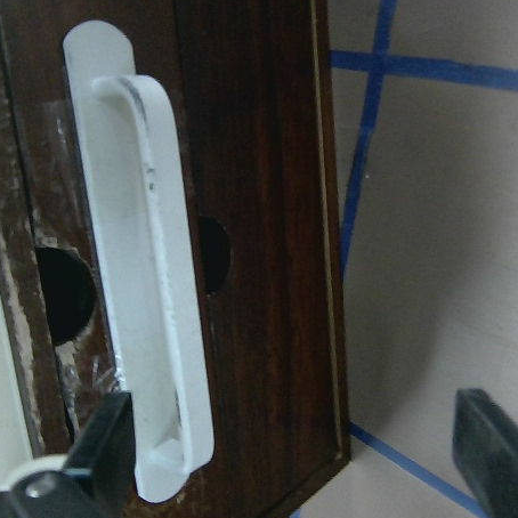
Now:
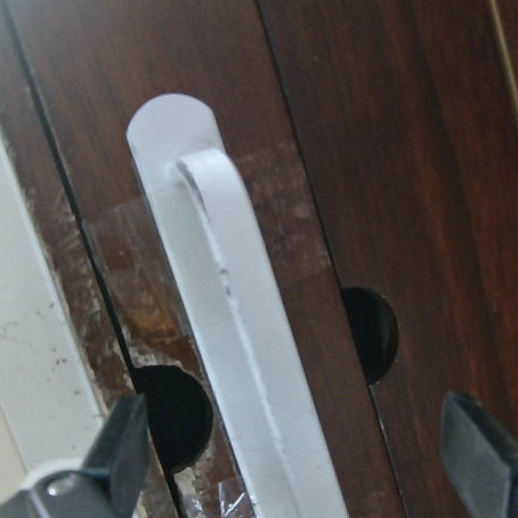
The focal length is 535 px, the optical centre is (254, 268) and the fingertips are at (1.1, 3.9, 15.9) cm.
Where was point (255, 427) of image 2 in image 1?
[133, 309]
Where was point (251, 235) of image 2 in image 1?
[174, 148]
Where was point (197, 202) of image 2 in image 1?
[138, 112]
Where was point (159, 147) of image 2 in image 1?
[90, 62]
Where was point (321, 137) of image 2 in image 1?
[200, 93]
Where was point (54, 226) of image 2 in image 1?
out of view
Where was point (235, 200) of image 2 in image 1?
[167, 119]
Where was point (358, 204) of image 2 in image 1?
[218, 153]
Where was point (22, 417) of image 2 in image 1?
out of view
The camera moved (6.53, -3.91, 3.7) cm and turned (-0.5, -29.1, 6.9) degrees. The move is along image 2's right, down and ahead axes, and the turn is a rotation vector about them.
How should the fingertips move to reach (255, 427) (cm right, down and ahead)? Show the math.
Match in image 1: (133, 309)
Lens distortion: small
Without the rotation = (133, 309) rotated by (0.5, 29.1, -6.9) degrees = (416, 303)
Disparity in x = 416 − 255 = 161 px
Pixels from centre = 416 − 254 = 162 px
Depth = (focal length × move right − pixels from centre × move ahead) ÷ disparity = (535 × 6.53 − 162 × 3.7) ÷ 161 = (3493.55 − 599.4) ÷ 161 = 2894.15 ÷ 161 = 18.0 cm
Right of the camera = (x − centre x) × depth ÷ focal length = (255 − 254) × 18.0 ÷ 535 = 0.0 cm
Down from the camera = (y − centre y) × depth ÷ focal length = (427 − 268) × 18.0 ÷ 535 = 5.3 cm
From the fingertips = (right, down, depth) − fingertips = (0.0, 5.3, 18.0) − (1.1, 3.9, 15.9) = (-1.1, 1.4, 2.1) cm
Would the fingertips close on that exact spot? no
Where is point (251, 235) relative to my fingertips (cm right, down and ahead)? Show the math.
Match in image 1: (174, 148)
Lens distortion: small
Without the rotation = (174, 148) rotated by (0.5, 29.1, -6.9) degrees = (439, 131)
Disparity in x = 439 − 251 = 188 px
Pixels from centre = 439 − 254 = 185 px
Depth = (focal length × move right − pixels from centre × move ahead) ÷ disparity = (535 × 6.53 − 185 × 3.7) ÷ 188 = (3493.55 − 684.5) ÷ 188 = 2809.05 ÷ 188 = 14.9 cm
Right of the camera = (x − centre x) × depth ÷ focal length = (251 − 254) × 14.9 ÷ 535 = -0.1 cm
Down from the camera = (y − centre y) × depth ÷ focal length = (235 − 268) × 14.9 ÷ 535 = -0.9 cm
From the fingertips = (right, down, depth) − fingertips = (-0.1, -0.9, 14.9) − (1.1, 3.9, 15.9) = (-1.2, -4.8, -1.0) cm
Would the fingertips close on that exact spot? no
